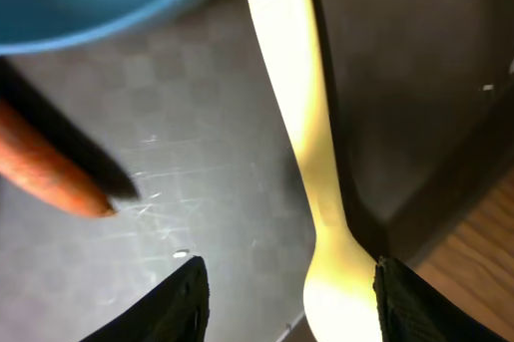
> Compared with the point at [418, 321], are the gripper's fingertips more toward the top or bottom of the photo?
Top.
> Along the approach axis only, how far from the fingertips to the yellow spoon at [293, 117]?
Approximately 1.8 in.
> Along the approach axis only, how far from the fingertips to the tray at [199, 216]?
Approximately 1.7 in.
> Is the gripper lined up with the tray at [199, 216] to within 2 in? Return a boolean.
True
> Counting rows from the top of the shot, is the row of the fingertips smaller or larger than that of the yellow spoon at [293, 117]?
Larger.
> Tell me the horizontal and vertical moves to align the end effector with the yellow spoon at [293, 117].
Right: 0.1 in; up: 1.5 in.
